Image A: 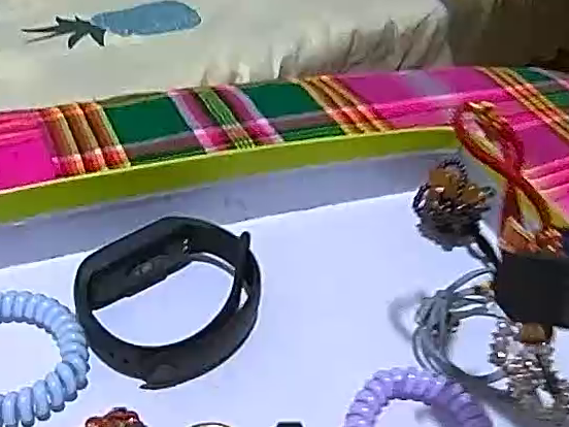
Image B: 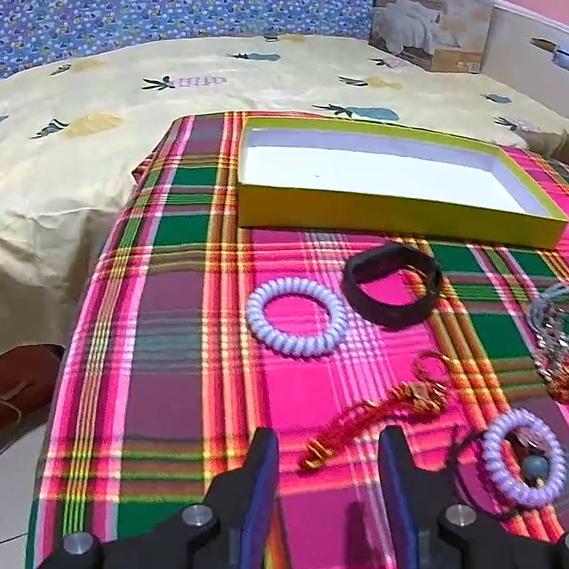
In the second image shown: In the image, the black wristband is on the right.
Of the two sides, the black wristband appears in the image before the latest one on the left.
